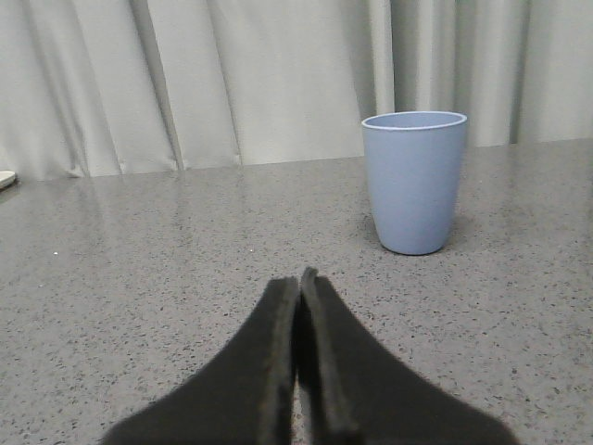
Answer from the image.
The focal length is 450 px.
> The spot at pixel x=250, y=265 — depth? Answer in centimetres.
37.2
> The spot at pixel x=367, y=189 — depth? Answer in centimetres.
53.8
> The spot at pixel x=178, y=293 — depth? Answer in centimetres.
33.8
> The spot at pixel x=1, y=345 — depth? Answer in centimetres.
29.3
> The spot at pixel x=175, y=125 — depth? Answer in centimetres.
64.9
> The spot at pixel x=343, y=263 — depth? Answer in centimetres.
36.3
